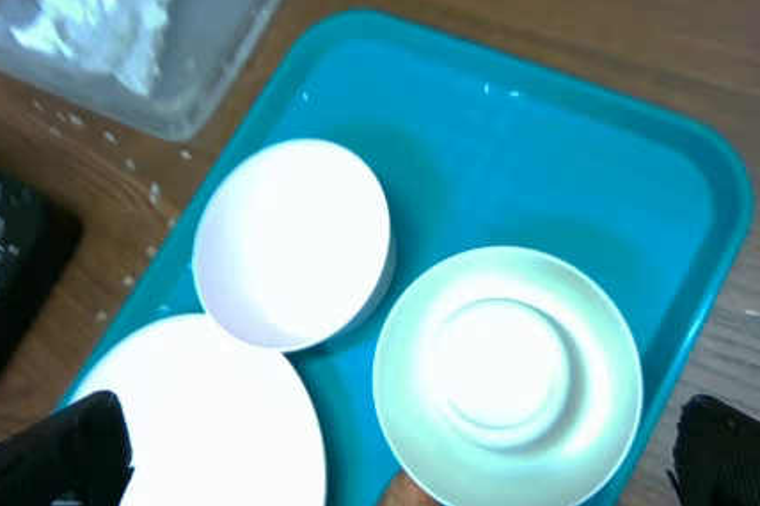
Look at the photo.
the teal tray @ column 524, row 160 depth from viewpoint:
33.9 cm
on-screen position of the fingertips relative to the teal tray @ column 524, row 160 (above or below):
below
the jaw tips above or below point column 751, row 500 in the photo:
above
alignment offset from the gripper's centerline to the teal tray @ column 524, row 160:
right by 7.2 cm, then down by 4.1 cm
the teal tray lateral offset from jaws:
right by 7.2 cm
